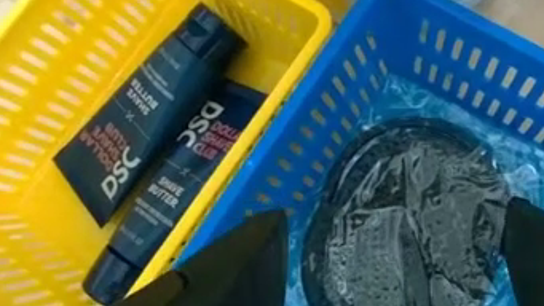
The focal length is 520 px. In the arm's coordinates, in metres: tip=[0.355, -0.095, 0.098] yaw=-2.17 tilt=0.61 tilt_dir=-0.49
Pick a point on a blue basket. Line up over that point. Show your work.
Blue basket: at (410, 35)
Spot straight below the gripper: (392, 241)
Error right in the image ~ 0.008 m
Error up in the image ~ 0.075 m
Image right, in the arm's axes = (cos(yaw), sin(yaw)) = (cos(-2.17), sin(-2.17)) = (-0.564, -0.826)
Image up, in the arm's axes = (-sin(yaw), cos(yaw)) = (0.826, -0.564)
Move = error right * image right + error up * image up = 0.008 * (-0.564, -0.826) + 0.075 * (0.826, -0.564) = (0.057, -0.049) m
New position = tip + move = (0.355, -0.095) + (0.057, -0.049) = (0.412, -0.144) m
Length of the move = sqrt(0.057**2 + (-0.049)**2) = 0.075 m
Lined up before moving (within 0.02 m)? 0.075 >= 0.02, so no
